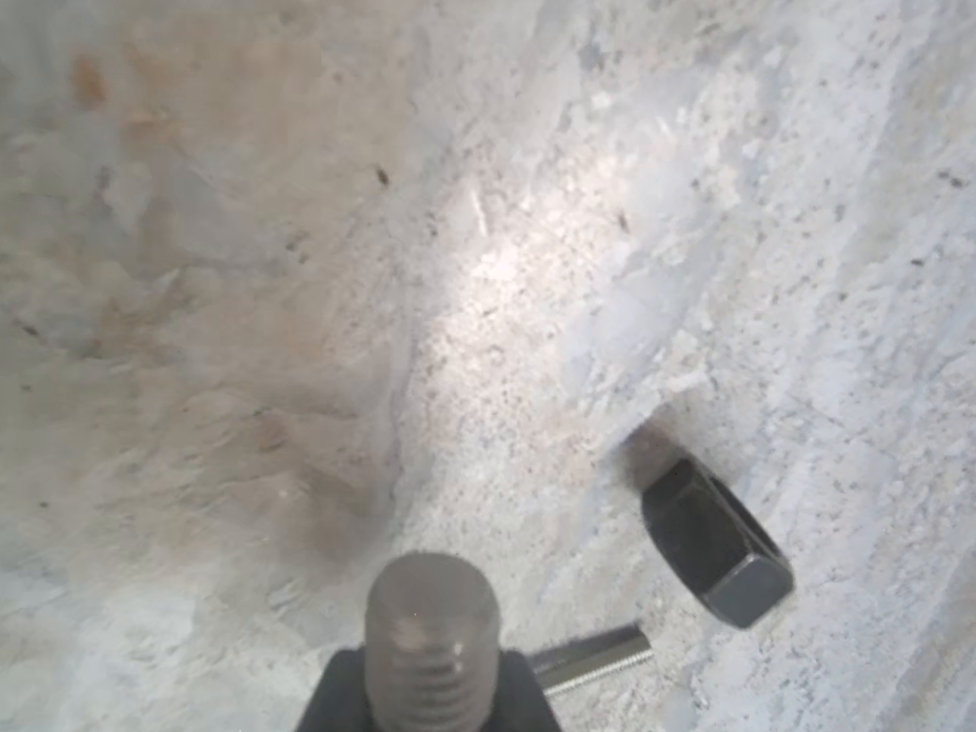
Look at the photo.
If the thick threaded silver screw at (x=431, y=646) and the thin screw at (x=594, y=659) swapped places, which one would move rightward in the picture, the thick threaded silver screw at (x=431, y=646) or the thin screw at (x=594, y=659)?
the thick threaded silver screw

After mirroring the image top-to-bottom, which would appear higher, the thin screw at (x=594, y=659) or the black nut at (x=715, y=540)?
the thin screw

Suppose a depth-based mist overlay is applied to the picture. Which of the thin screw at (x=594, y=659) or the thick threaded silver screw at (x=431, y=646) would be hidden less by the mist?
the thick threaded silver screw

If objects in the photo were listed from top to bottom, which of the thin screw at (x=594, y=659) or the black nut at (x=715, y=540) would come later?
the thin screw

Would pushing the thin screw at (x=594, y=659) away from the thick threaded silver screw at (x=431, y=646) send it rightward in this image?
yes

